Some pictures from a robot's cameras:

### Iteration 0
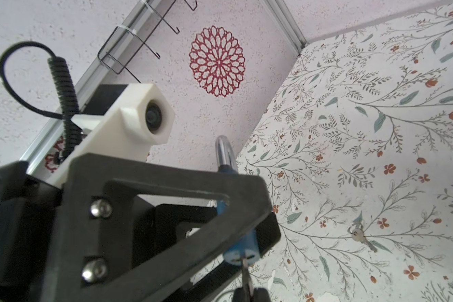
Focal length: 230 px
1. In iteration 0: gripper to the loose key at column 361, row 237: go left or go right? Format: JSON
{"value": "right"}

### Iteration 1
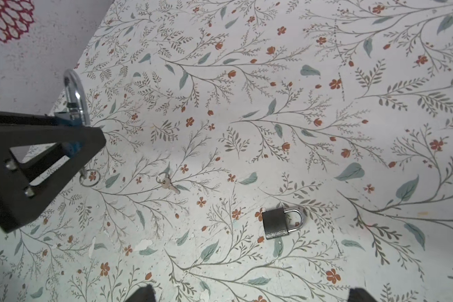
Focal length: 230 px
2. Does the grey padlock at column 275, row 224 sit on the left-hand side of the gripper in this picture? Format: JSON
{"value": false}
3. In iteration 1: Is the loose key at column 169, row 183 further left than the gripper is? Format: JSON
{"value": true}
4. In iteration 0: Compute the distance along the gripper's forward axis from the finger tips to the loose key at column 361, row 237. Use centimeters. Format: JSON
{"value_cm": 18.1}
